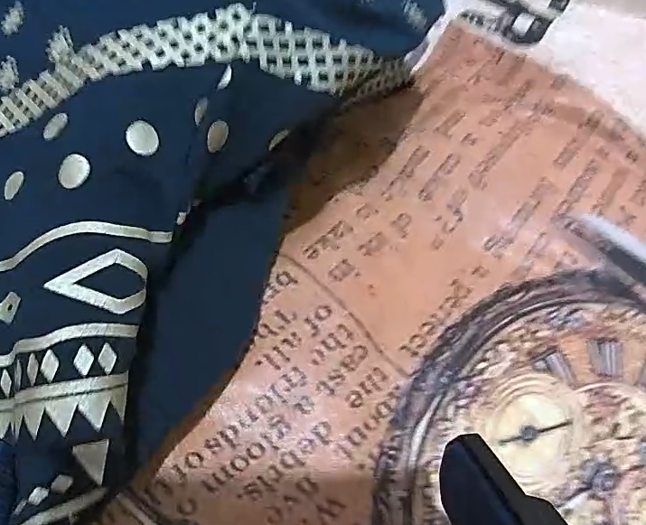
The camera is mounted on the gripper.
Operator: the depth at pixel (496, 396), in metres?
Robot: About 0.158 m from the camera.
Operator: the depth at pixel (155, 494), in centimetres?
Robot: Roughly 13.0 cm.
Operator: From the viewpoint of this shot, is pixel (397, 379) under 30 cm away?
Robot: Yes
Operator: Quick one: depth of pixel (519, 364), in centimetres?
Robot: I'd estimate 16.3 cm.
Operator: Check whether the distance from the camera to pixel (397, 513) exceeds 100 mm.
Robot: Yes
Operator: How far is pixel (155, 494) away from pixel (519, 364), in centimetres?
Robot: About 11.2 cm apart.
